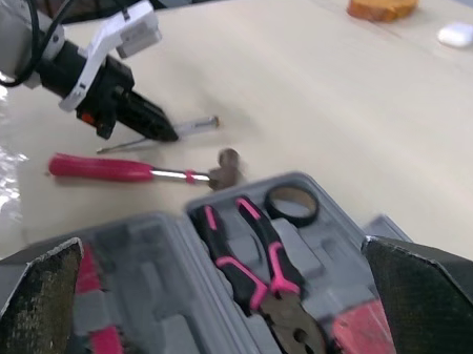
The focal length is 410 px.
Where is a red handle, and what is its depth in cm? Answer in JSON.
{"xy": [64, 165], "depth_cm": 38.7}
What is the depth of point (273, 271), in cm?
27.4
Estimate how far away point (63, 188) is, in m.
0.39
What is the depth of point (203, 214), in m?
0.31
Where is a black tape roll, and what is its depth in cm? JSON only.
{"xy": [291, 193], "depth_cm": 33.0}
